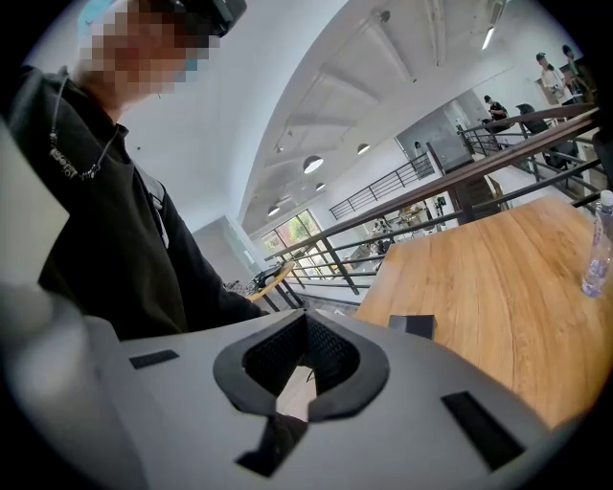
Pick the farther one: the spot at (232, 147) or the spot at (208, 247).

spot at (208, 247)

Pick the farther one: the spot at (342, 298) or the spot at (393, 190).

spot at (393, 190)

Pick the farther one: the spot at (381, 132) or the spot at (335, 309).

spot at (381, 132)

Can you tell how far the spot at (204, 226) is from the camera? In meters, please. Just the number.

2.75

how far is it the spot at (335, 309) to the spot at (204, 226)
In meters, please. Just the number.

3.02

how far the spot at (342, 298) from the spot at (232, 147)
In meters, please. Just the number.

2.68

